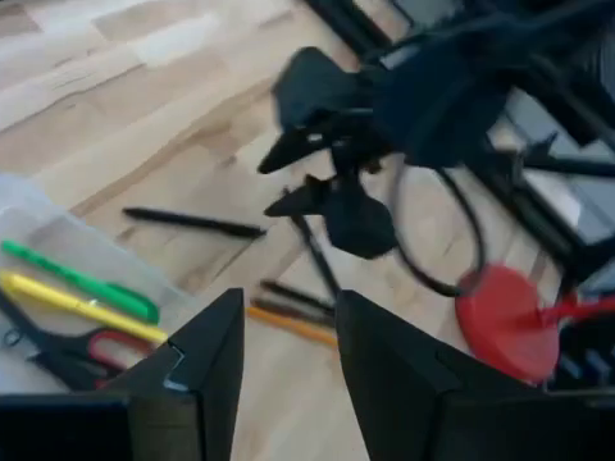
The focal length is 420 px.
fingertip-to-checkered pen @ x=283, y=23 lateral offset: checkered pen not visible
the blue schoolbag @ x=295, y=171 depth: no blue schoolbag in view
the green pen @ x=77, y=278 L-R distance from jaws: left 15 cm
yellow pen in frame: yes
